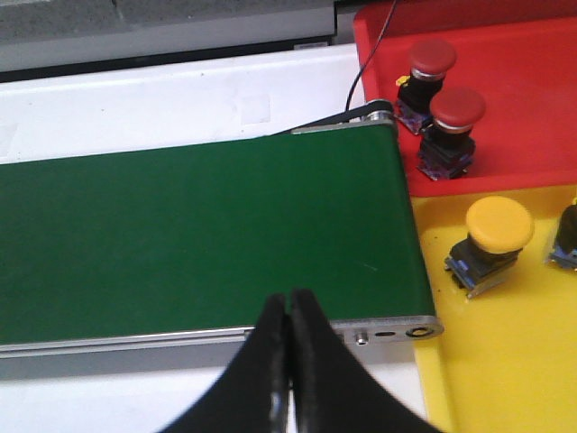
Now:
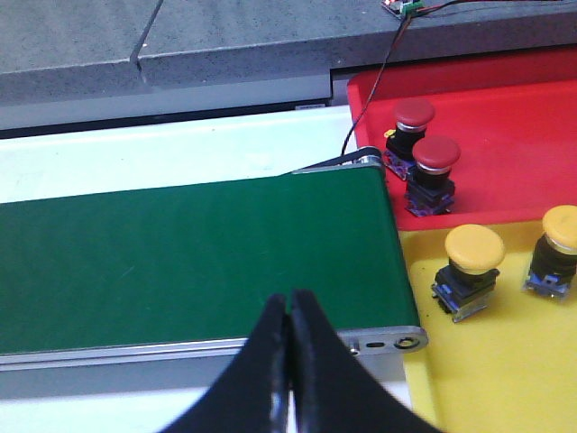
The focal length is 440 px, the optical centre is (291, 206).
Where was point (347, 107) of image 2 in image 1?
[353, 47]
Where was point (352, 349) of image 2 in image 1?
[359, 340]
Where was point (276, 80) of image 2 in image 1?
[272, 15]
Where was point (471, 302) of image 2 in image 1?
[488, 279]
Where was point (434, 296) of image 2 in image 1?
[446, 269]
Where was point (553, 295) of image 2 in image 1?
[576, 269]
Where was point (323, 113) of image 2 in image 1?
[326, 54]
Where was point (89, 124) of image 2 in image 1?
[64, 67]
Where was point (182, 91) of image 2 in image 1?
[165, 29]
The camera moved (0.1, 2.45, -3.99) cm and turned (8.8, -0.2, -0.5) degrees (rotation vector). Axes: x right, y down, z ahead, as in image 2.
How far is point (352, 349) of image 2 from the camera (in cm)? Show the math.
In image 1: (359, 340)
Lens distortion: small
Without the rotation = (359, 340) rotated by (-8.8, 0.2, 0.5) degrees = (363, 419)
Shift in y = 419 − 349 = 70 px
Pixels from centre = 419 − 206 = 213 px
Depth = (focal length × move down − pixels from centre × move ahead) / shift = (440 × 2.45 − 213 × (-3.99)) / 70 = (1078 − (-849.87)) / 70 = 1927.87 / 70 = 27.5 cm
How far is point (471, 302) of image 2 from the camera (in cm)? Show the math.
In image 1: (488, 279)
Lens distortion: small
Without the rotation = (488, 279) rotated by (-8.8, 0.2, 0.5) degrees = (497, 353)
Shift in y = 353 − 302 = 51 px
Pixels from centre = 353 − 206 = 147 px
Depth = (focal length × move down − pixels from centre × move ahead) / shift = (440 × 2.45 − 147 × (-3.99)) / 51 = (1078 − (-586.53)) / 51 = 1664.53 / 51 = 32.6 cm
